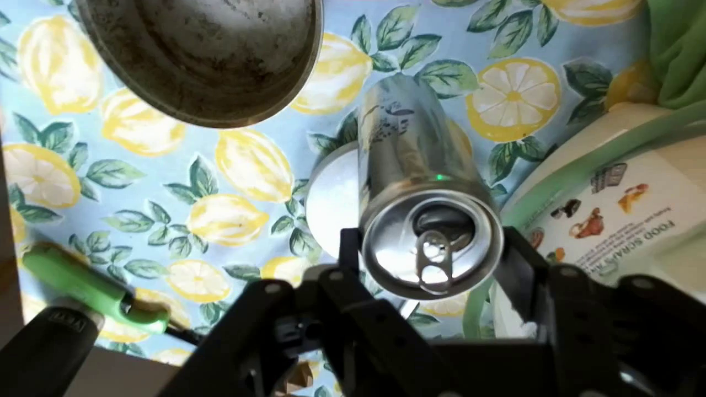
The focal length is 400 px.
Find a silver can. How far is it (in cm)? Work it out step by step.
Pixel: (430, 222)
Endpoints: (360, 205), (475, 168)
Size in pixels = sqrt((475 - 360)**2 + (205 - 168)**2) = 121 px
True size ~ 4.8 cm
Depth = focal length * true size / size in pixels = 400 * 4.8 / 121 = 15.9 cm
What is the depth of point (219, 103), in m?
0.329
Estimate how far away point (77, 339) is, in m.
0.488
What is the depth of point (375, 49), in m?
0.326
